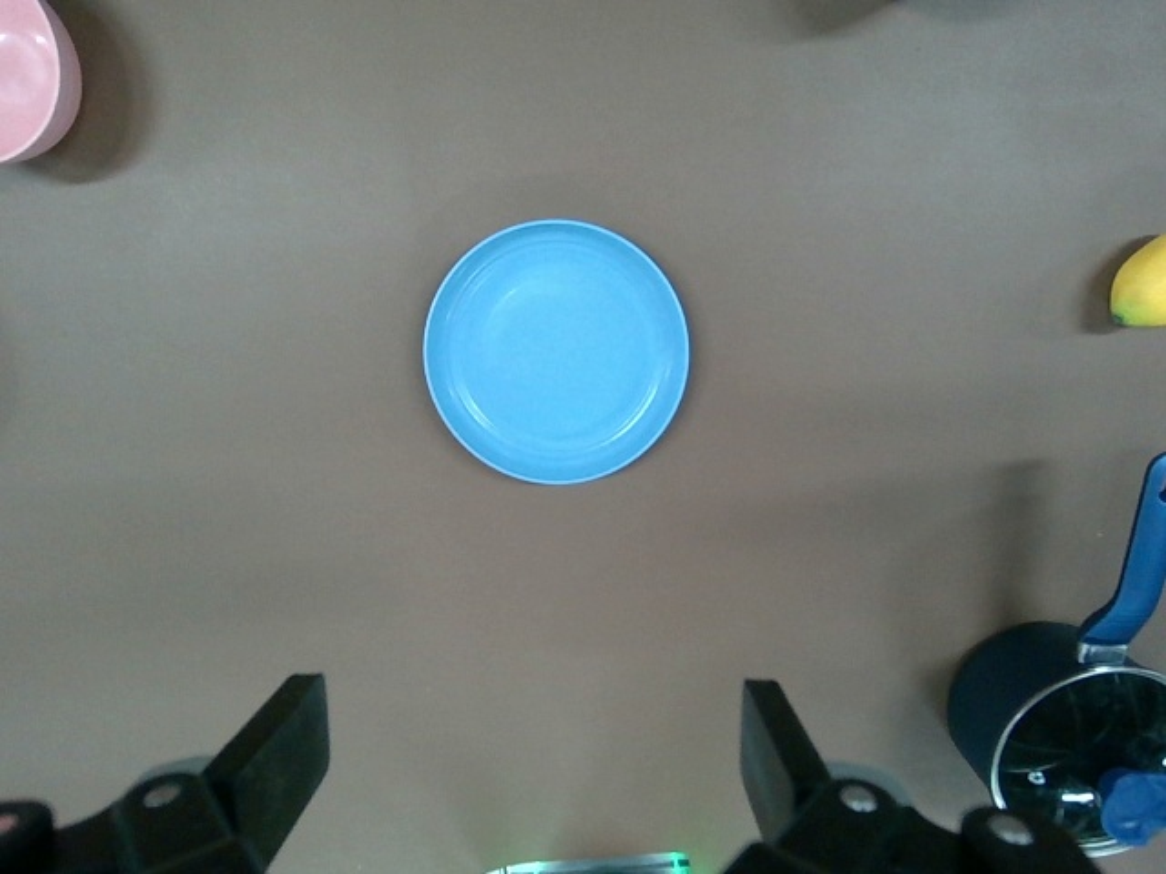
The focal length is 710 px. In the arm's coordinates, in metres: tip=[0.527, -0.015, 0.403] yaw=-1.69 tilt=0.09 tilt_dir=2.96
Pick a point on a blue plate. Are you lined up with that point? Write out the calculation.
Blue plate: pixel (556, 352)
Where the gripper would land: (571, 410)
Offset right in the image ≈ -0.011 m
Offset up in the image ≈ 0.045 m
Image right, in the arm's axes = (cos(yaw), sin(yaw)) = (cos(-1.69), sin(-1.69)) = (-0.119, -0.993)
Image up, in the arm's axes = (-sin(yaw), cos(yaw)) = (0.993, -0.119)
Move = offset right × image right + offset up × image up = -0.011 × (-0.119, -0.993) + 0.045 × (0.993, -0.119) = (0.046, 0.006) m
Target = tip + move = (0.527, -0.015) + (0.046, 0.006) = (0.573, -0.009) m
Distance to move = √(0.046² + 0.006²) = 0.046 m
Lined up (within 0.02 m)? 0.046 ≥ 0.02, so no
